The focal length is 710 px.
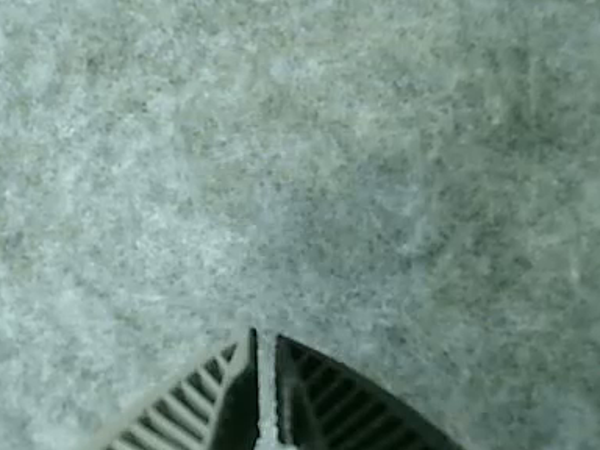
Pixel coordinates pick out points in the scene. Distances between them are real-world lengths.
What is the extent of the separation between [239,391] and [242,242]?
0.03m

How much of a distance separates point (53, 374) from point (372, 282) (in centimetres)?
5.8

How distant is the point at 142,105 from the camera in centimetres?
12.3

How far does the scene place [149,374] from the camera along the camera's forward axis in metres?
0.12

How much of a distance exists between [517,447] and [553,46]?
0.07 m

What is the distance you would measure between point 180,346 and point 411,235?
0.145 ft

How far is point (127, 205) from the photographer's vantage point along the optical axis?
12.4 centimetres

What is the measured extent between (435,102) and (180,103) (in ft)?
0.14

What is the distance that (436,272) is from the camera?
118mm

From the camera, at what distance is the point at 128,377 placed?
0.12 meters

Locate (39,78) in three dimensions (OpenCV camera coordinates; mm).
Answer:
(-45, -25, 126)

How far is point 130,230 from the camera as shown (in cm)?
12.4

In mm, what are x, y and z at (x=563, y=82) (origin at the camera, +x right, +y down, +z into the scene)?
(43, -23, 114)

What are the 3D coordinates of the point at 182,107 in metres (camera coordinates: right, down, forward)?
(-0.020, -0.020, 0.122)

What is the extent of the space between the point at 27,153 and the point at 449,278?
0.08 metres

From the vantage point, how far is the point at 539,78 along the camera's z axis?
0.11m

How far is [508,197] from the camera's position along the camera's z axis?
116mm

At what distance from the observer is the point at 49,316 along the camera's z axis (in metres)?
0.13
